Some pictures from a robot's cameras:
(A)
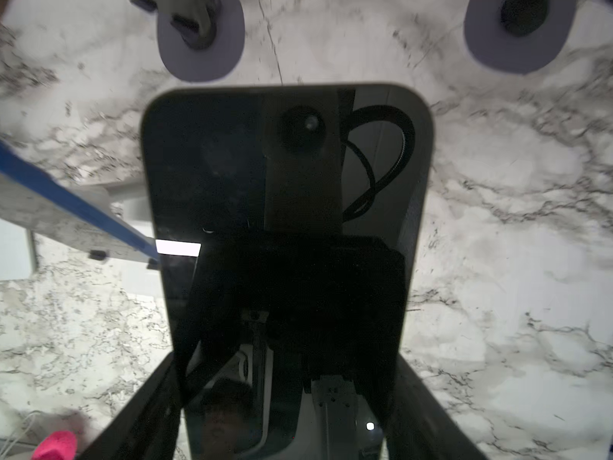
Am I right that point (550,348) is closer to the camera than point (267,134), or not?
no
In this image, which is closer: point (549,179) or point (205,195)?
point (205,195)
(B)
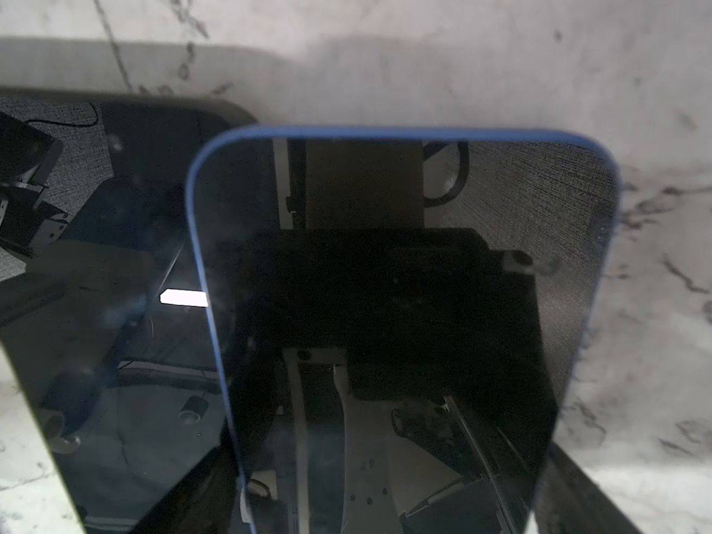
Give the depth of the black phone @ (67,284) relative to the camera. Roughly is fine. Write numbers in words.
eight centimetres
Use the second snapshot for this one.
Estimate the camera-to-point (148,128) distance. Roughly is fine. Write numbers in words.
seven centimetres
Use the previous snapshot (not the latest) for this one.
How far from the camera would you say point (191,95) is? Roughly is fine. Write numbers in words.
six centimetres
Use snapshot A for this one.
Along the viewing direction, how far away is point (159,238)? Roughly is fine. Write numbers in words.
seven centimetres
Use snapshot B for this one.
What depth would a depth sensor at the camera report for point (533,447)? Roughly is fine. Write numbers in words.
eight centimetres
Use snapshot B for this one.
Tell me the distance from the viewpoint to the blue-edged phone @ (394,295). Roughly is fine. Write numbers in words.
seven centimetres
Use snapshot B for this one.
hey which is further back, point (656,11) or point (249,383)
point (249,383)
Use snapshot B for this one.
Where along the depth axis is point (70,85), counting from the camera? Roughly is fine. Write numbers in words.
eight centimetres
